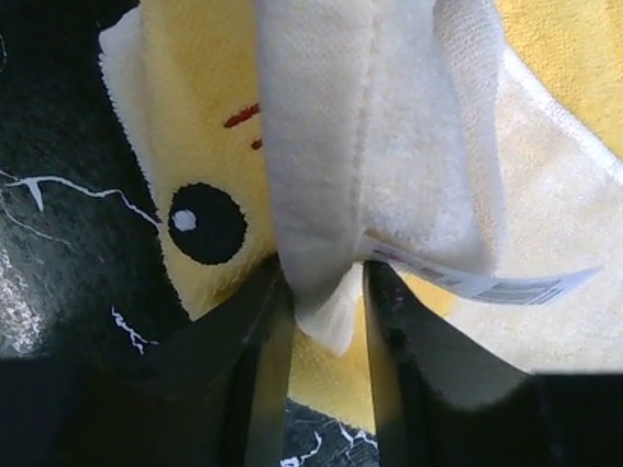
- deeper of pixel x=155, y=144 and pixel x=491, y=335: pixel x=491, y=335
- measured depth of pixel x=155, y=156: 5.9 inches
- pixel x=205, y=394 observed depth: 2.5 inches
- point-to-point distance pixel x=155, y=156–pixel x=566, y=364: 6.2 inches
